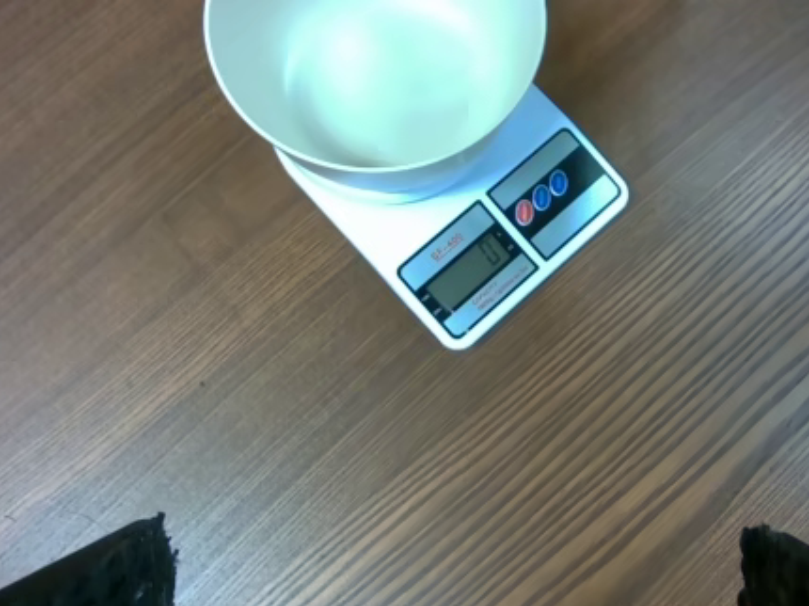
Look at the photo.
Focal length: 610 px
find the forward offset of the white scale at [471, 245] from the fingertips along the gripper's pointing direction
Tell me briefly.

About 0.282 meters along the axis.

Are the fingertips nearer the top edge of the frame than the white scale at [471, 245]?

No.

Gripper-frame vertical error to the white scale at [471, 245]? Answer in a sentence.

Move 0.038 meters down.

